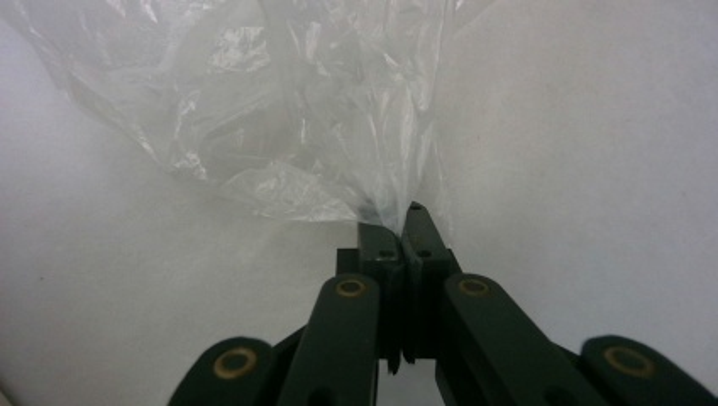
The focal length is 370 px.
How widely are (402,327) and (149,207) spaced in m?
0.09

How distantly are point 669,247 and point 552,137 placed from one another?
1.99 inches

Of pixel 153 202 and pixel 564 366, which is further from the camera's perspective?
pixel 153 202

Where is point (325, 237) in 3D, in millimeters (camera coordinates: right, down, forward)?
(-8, 9, 94)

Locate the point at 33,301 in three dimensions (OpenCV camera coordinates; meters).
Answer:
(-0.097, 0.029, 0.109)

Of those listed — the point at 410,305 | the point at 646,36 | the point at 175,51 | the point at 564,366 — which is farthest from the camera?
the point at 646,36

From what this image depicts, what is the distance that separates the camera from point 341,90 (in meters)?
0.10

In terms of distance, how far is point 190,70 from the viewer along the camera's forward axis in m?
0.10

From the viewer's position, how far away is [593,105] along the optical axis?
125 millimetres

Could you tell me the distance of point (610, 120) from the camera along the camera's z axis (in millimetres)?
124

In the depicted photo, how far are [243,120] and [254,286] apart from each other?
49mm

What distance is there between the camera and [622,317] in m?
0.11

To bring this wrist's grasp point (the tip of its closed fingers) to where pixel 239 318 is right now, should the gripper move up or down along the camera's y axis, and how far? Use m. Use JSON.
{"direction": "down", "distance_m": 0.027}

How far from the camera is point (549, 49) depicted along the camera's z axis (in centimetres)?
12.7

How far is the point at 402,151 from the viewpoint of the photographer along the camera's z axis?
3.96 inches

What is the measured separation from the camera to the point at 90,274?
0.364 feet

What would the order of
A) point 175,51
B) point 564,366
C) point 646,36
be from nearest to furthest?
point 564,366 < point 175,51 < point 646,36

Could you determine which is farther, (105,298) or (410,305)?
(105,298)

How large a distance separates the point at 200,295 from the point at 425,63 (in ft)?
0.31

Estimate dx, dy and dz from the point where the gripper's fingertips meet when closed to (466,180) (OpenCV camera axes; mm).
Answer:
(25, -15, 5)

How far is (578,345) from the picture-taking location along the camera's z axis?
0.361ft

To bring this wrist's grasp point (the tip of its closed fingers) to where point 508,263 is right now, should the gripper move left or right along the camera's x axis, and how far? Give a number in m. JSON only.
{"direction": "right", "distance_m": 0.037}

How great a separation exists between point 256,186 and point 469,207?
0.216ft

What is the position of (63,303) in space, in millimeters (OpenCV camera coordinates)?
(-88, 30, 109)

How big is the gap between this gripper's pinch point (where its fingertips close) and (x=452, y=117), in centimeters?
4.2

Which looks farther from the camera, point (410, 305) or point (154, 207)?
point (154, 207)

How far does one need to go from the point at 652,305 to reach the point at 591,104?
0.07 metres
